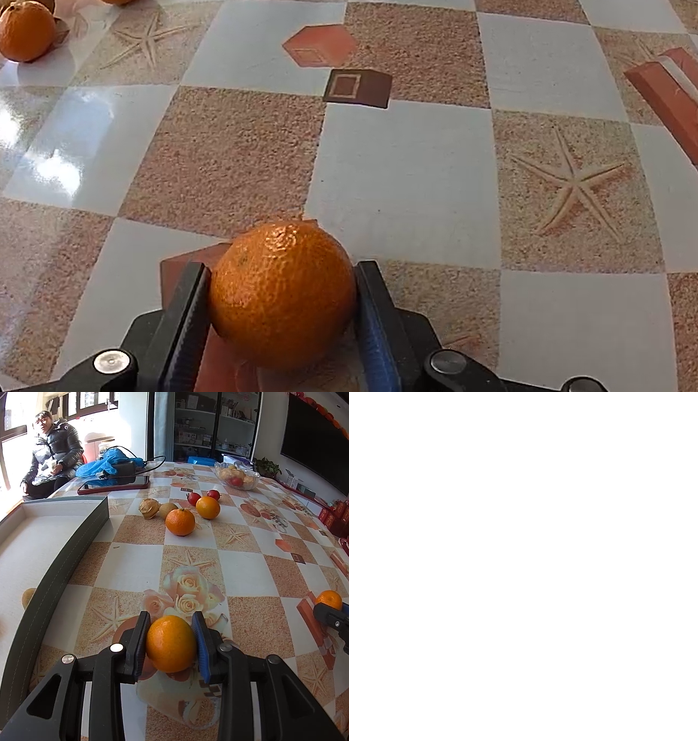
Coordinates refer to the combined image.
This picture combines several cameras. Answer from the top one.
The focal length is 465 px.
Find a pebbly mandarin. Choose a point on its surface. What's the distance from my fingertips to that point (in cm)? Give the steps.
Where the fingertips would meet: pixel (284, 282), depth ~ 12.9 cm
Pebbly mandarin: pixel (281, 294), depth ~ 9.8 cm
Ahead = object depth - fingertip depth = 9.8 - 12.9 = -3.1 cm
Right of the fingertips ~ -0.1 cm
Down from the fingertips ~ -0.6 cm
Distance = sqrt(ahead**2 + right**2 + down**2) = sqrt((-3.1)**2 + (-0.1)**2 + (-0.6)**2) = 3.2 cm
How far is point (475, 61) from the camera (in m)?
0.179
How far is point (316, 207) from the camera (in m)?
0.147
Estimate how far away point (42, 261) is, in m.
0.146
